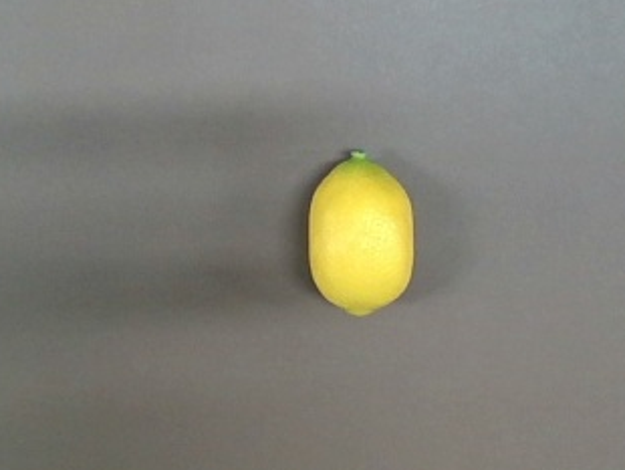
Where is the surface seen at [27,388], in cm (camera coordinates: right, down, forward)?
(-18.3, 9.8, 51.8)

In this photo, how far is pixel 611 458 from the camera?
1.652ft

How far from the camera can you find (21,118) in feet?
1.562

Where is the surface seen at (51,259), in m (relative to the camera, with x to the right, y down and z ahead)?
(-0.161, 0.015, 0.496)

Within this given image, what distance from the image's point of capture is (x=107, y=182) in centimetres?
48.2

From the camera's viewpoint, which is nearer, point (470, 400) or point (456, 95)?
point (456, 95)

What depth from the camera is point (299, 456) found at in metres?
0.517

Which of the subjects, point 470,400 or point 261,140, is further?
point 470,400

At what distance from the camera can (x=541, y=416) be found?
500mm

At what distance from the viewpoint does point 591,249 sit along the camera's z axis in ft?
1.547

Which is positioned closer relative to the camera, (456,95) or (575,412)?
(456,95)

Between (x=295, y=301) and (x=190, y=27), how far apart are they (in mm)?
177

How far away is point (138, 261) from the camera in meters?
0.492

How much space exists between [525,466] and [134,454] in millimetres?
257

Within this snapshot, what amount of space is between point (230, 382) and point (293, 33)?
0.222 metres

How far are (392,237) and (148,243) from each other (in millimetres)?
159

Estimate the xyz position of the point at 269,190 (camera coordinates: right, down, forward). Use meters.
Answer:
(-0.026, -0.027, 0.477)

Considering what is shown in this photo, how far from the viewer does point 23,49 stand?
466mm

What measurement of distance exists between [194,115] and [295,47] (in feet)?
0.238

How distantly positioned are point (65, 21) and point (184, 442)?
27.3cm

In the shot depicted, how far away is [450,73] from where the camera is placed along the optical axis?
453 millimetres
